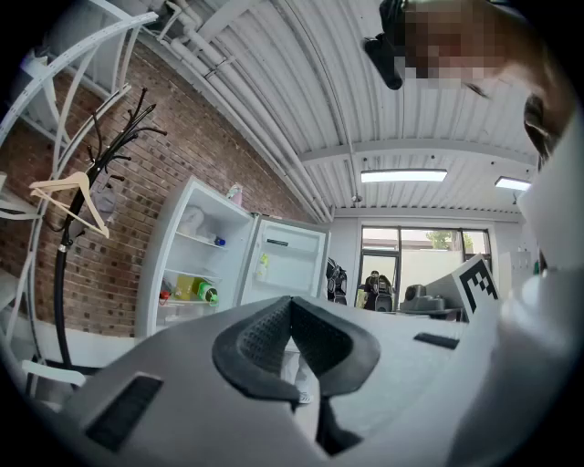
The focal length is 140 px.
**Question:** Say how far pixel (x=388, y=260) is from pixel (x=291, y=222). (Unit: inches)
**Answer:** 121.2 in

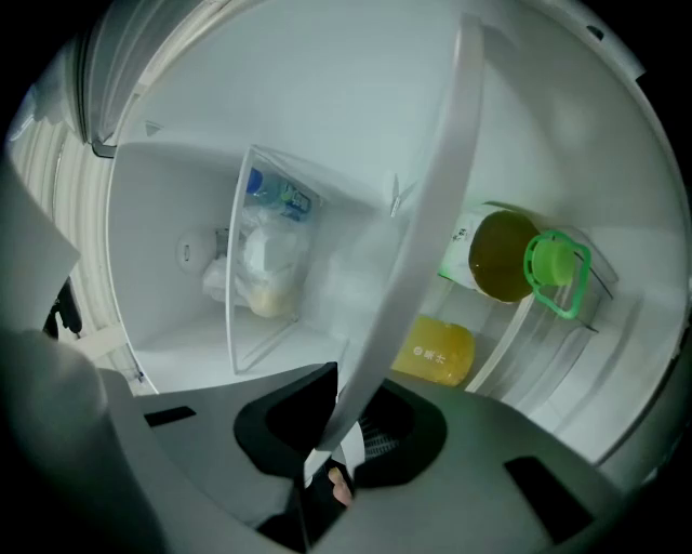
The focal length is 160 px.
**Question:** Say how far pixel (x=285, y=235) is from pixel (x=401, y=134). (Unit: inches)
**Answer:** 11.0 in

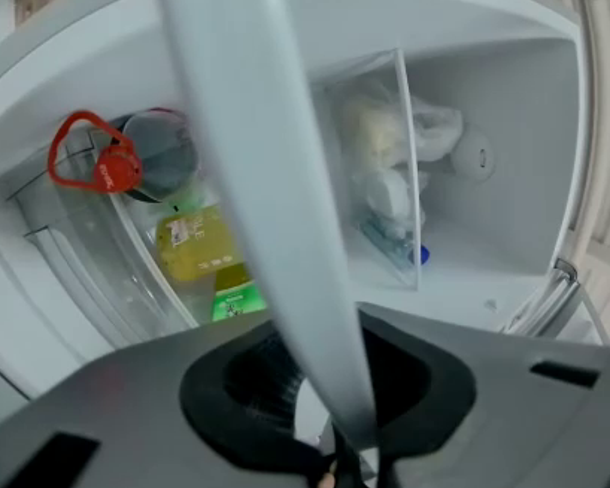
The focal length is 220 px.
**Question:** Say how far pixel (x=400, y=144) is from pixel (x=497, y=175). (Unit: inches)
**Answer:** 8.1 in

